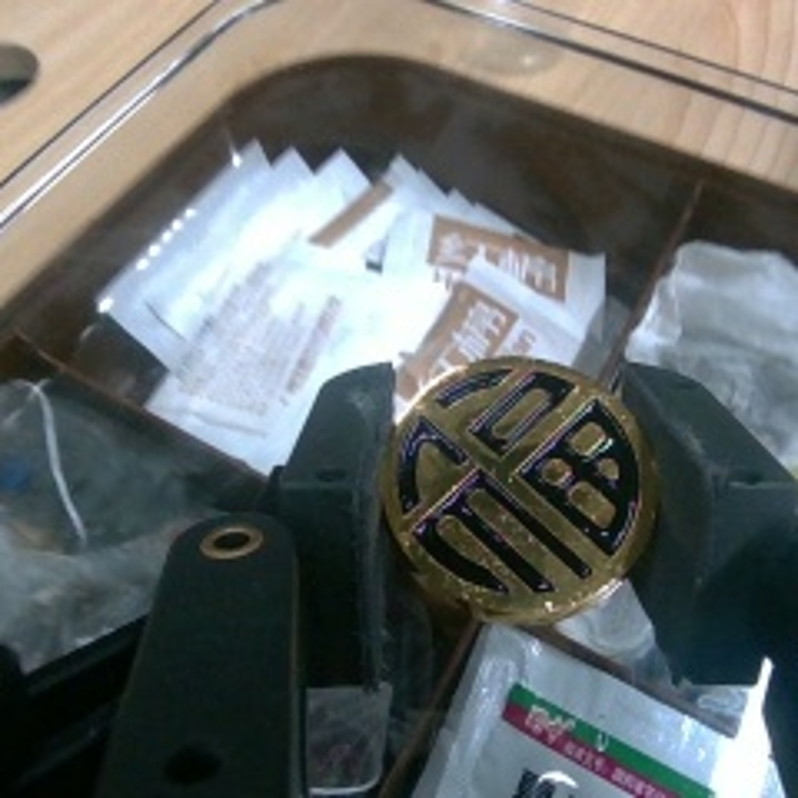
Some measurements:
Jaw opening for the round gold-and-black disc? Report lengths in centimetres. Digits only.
3.4

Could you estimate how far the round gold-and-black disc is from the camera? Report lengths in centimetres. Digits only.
9.1

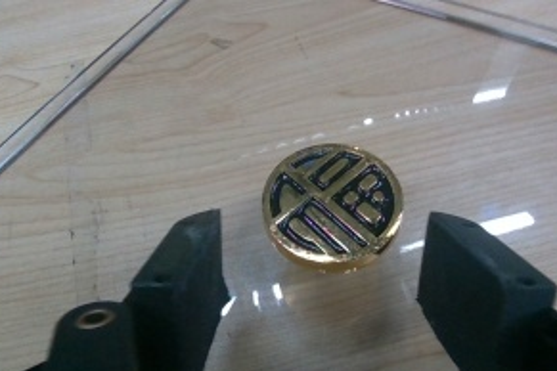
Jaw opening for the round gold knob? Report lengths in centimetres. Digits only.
3.2

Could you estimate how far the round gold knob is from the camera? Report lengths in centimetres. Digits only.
9.8

